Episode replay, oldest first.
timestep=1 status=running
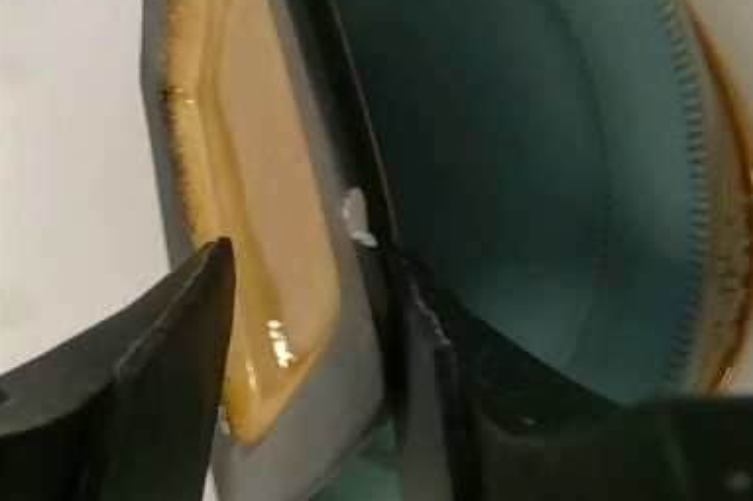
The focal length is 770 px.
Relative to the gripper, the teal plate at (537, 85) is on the right.
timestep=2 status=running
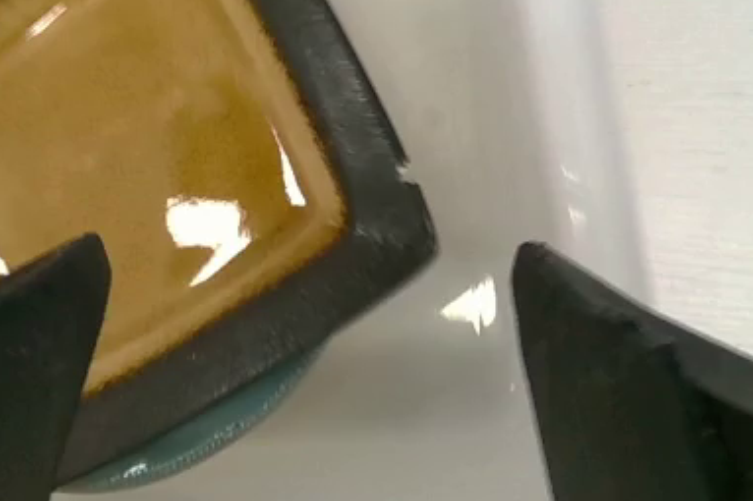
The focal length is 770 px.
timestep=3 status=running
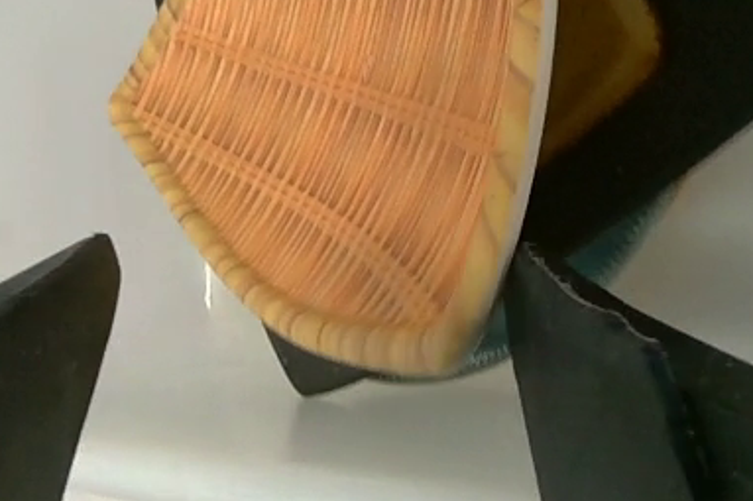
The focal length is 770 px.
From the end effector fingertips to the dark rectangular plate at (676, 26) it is 9.6 cm.
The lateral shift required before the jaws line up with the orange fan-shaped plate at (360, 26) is 1.1 cm to the right.
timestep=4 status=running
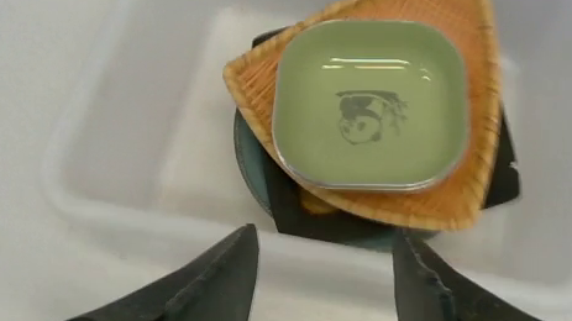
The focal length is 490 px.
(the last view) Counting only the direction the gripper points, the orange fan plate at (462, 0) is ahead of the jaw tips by 28.4 cm.
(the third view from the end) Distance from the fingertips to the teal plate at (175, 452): 14.0 cm.
